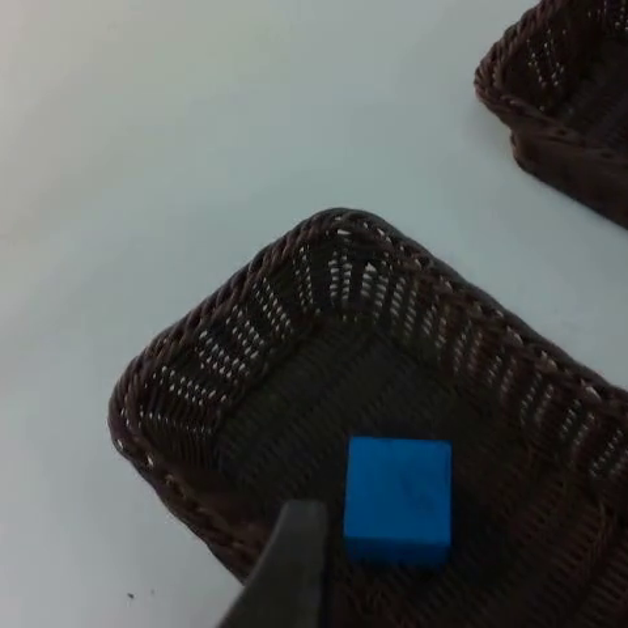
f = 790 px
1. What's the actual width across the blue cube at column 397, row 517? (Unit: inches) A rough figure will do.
2 in
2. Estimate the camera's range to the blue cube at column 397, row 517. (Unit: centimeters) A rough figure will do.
37 cm
